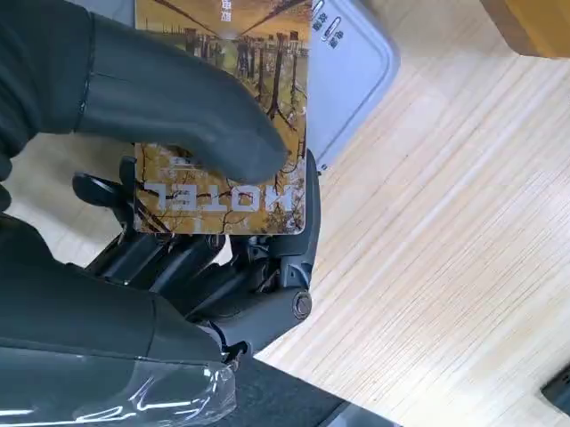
| camera depth of the point at [421, 148] | 196 millimeters |
| point-to-point distance the point at [422, 34]–the point at [514, 55] | 52 millimeters |
| the grey sensor near [348, 76] camera range | 169 millimeters |
